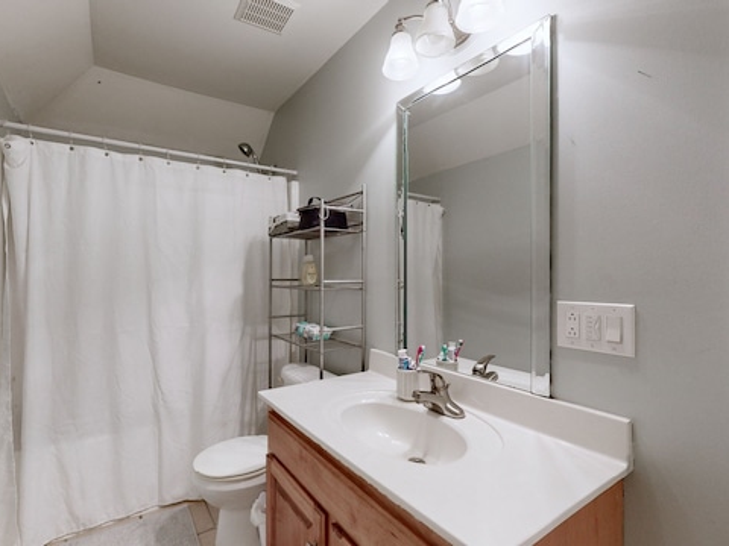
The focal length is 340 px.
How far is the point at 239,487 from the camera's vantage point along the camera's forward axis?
52.5 inches

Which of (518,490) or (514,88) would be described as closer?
(518,490)

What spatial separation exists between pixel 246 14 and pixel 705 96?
5.36ft

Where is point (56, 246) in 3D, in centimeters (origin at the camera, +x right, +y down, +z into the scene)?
(-148, -13, 149)

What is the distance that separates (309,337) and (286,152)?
1.30 metres

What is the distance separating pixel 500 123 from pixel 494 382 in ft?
2.62

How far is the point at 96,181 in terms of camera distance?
159cm

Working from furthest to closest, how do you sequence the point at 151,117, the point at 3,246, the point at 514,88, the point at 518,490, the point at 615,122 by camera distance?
the point at 151,117, the point at 3,246, the point at 514,88, the point at 615,122, the point at 518,490

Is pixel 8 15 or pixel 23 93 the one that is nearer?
pixel 8 15

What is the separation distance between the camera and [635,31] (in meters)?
0.84

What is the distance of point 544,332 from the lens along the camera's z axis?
980 mm

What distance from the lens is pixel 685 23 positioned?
2.57 ft

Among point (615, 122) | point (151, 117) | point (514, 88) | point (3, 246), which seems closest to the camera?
point (615, 122)

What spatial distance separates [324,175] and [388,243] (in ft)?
2.13

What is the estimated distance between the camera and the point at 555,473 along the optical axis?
764 millimetres

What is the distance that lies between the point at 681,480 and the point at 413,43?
54.7 inches

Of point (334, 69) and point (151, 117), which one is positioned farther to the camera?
point (151, 117)

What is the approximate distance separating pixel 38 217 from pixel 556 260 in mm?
2093

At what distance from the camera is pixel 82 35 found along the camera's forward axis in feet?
4.96

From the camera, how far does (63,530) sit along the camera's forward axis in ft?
4.83

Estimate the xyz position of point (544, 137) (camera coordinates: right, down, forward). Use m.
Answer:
(0.48, -0.37, 0.98)

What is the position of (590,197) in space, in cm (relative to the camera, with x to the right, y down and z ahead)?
(55, -19, 91)

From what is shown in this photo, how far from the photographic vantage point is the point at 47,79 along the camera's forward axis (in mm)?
1632
